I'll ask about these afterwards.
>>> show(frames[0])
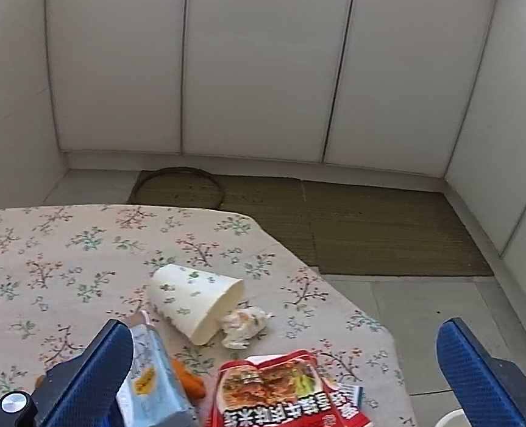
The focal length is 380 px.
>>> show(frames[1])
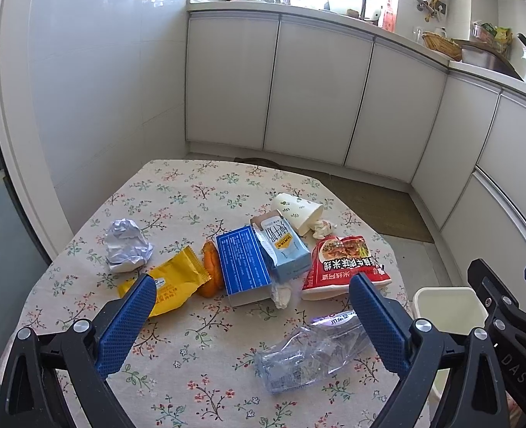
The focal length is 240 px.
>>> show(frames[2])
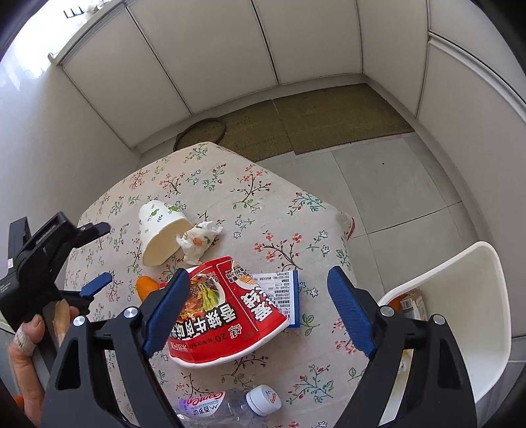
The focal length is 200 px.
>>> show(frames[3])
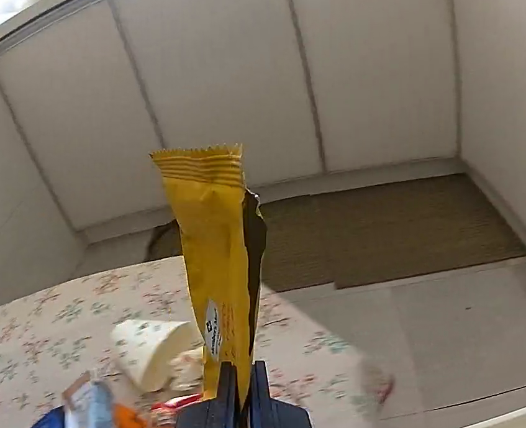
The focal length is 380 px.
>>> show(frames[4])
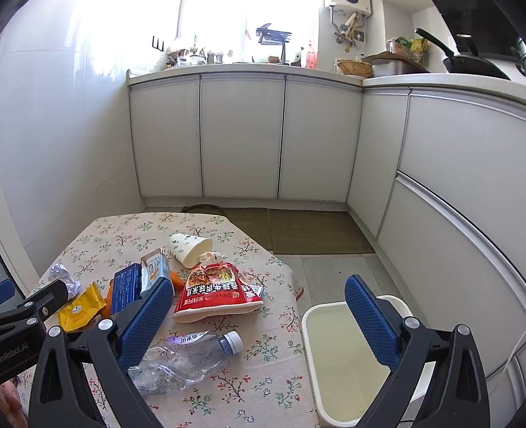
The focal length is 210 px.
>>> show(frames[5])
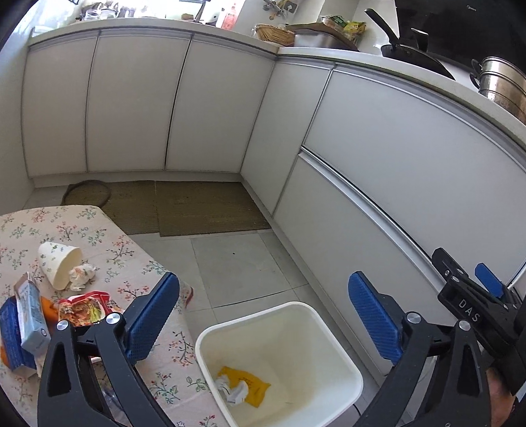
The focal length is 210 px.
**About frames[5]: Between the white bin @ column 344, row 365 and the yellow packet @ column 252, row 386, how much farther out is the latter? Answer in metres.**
0.106 m.

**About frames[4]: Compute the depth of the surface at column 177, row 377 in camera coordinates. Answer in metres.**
0.191 m.

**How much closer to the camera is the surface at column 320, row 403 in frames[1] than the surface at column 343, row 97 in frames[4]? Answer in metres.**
0.672 m.

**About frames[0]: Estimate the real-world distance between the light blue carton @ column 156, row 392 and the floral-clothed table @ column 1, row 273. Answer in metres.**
0.291 m.

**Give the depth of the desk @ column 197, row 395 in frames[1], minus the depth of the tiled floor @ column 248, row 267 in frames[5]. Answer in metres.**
-0.525 m.

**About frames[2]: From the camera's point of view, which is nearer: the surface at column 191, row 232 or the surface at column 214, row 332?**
The surface at column 214, row 332.

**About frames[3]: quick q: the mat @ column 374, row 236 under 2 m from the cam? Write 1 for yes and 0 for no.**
1

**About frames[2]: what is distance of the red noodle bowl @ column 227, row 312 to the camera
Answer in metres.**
0.148 m.

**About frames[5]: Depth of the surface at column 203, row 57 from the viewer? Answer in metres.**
0.652 m.

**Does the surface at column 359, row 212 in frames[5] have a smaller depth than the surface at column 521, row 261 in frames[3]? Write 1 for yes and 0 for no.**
1

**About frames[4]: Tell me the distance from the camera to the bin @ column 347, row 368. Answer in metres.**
0.361 m.

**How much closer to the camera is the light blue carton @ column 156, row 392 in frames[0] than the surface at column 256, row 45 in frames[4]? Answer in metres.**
0.796 m.

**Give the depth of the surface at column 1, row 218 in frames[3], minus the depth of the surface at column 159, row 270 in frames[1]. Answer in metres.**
0.506 m.

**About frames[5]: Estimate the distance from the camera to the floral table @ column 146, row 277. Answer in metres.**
0.301 m.

